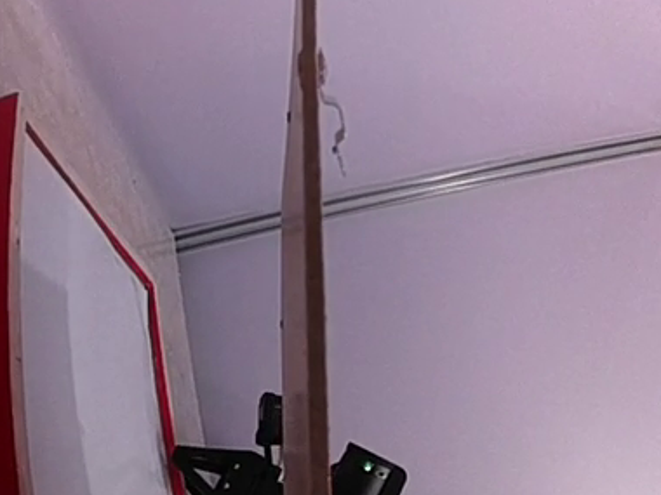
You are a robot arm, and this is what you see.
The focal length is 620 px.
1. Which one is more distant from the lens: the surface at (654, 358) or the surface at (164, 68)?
surface at (654, 358)
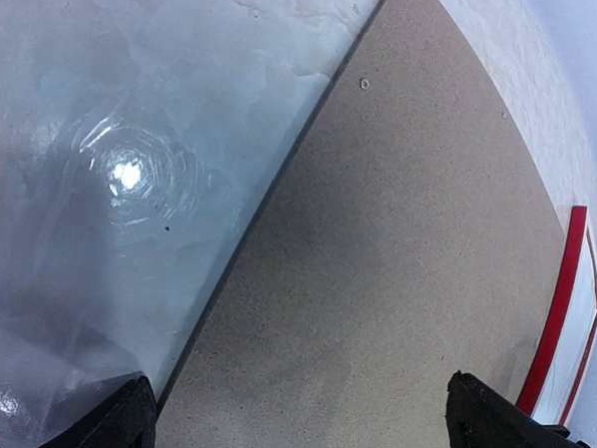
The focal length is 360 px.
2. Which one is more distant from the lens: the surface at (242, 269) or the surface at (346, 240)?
surface at (346, 240)
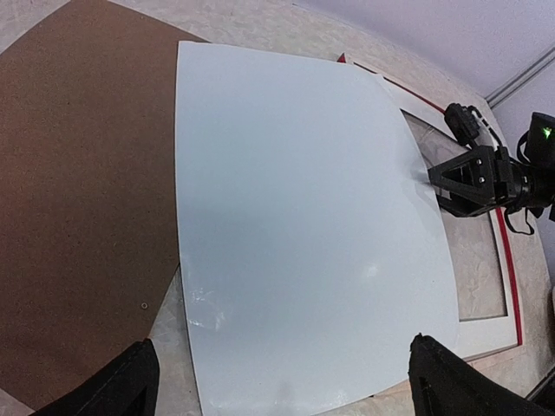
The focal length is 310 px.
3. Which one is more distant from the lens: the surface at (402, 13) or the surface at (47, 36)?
surface at (402, 13)
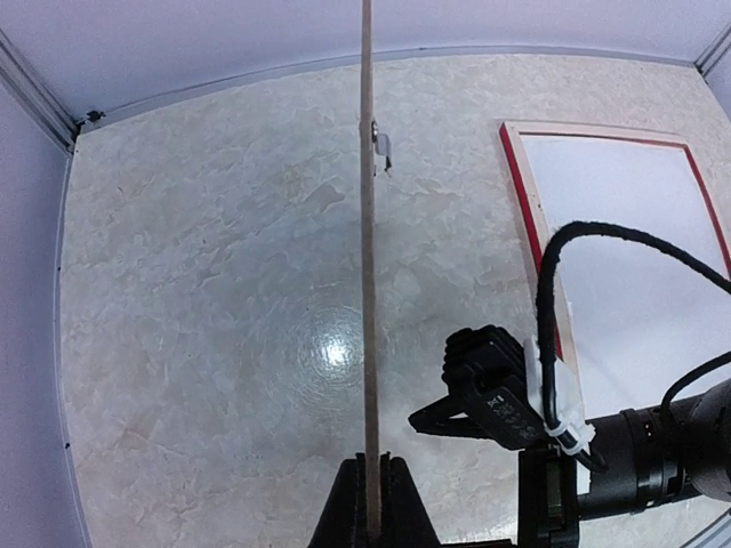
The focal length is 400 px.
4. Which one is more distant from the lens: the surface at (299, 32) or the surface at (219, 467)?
surface at (299, 32)
